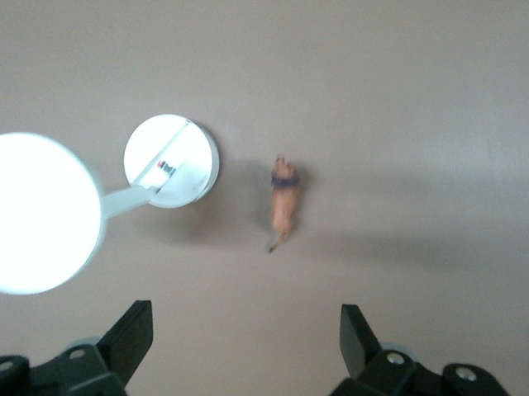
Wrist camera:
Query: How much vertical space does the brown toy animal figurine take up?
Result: Approximately 7.3 cm
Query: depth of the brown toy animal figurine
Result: Approximately 35.8 cm
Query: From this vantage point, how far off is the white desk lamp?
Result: Approximately 23.1 cm
